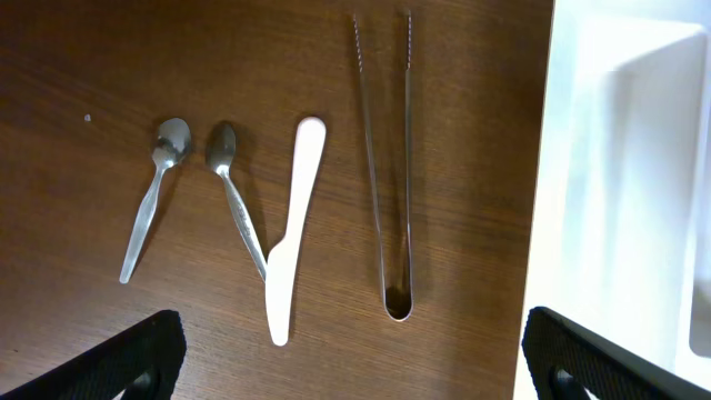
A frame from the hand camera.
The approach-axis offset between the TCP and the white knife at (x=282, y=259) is 158 millimetres.
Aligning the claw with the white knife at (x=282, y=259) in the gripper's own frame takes 56 millimetres left and 90 millimetres down.
